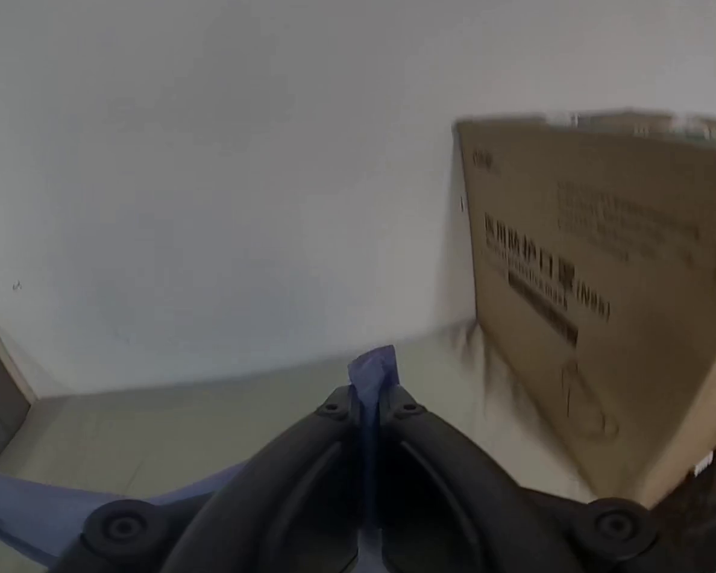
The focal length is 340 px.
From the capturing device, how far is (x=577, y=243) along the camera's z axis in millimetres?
361

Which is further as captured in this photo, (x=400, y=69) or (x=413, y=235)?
(x=413, y=235)

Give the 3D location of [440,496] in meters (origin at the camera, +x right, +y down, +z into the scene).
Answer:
(0.017, 0.046, 0.064)

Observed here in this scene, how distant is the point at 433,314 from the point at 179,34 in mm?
859

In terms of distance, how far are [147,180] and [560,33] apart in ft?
3.248

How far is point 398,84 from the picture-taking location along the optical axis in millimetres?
596

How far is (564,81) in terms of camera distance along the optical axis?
0.599 m

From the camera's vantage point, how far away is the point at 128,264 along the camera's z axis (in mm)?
699

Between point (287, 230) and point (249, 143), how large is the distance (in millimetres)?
199

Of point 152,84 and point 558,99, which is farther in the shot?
point 558,99

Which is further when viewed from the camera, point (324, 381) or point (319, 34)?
point (324, 381)

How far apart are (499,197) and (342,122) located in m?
0.337

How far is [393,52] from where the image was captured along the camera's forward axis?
564mm

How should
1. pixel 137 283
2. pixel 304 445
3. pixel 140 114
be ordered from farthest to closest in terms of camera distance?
pixel 137 283 > pixel 140 114 > pixel 304 445

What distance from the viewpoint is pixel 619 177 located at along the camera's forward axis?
0.844 feet

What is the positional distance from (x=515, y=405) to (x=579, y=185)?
1.376ft

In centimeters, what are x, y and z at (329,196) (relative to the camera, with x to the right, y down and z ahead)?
(-5.9, -18.6, 68.7)

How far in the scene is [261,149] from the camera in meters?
0.629

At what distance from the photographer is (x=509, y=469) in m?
0.462

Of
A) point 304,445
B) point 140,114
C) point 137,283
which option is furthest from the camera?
point 137,283

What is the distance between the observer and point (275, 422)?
2.184 ft

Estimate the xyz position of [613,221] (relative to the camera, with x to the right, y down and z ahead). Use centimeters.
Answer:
(26.4, -6.0, 28.4)

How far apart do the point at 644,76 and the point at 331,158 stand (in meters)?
0.882
